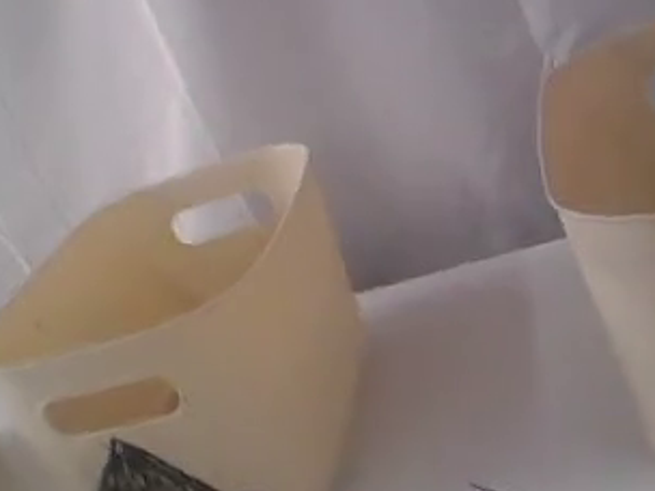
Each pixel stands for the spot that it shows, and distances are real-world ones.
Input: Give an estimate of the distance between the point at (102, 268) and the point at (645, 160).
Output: Taking depth into account, the point at (102, 268) and the point at (645, 160) are 35.8 cm apart.
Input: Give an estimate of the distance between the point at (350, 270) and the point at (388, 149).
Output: Taking depth into account, the point at (350, 270) and the point at (388, 149) are 11.4 cm apart.
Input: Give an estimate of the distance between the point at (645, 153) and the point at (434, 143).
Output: Taking depth into account, the point at (645, 153) and the point at (434, 143) are 19.2 cm apart.
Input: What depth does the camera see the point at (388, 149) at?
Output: From where the picture was taken, the point at (388, 149) is about 82.4 cm away.
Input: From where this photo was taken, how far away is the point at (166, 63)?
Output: Judging by eye, the point at (166, 63) is 82.0 cm from the camera.
